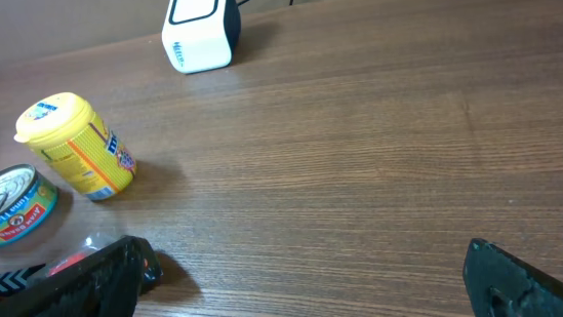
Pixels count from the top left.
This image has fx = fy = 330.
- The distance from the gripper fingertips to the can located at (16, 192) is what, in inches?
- 13.2 inches
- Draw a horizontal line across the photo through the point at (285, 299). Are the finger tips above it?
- yes
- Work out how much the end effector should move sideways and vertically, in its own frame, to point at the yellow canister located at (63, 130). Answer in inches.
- 7.6 inches left, then 1.5 inches down
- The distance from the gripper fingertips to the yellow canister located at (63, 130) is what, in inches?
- 10.2 inches
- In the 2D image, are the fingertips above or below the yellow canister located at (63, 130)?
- below
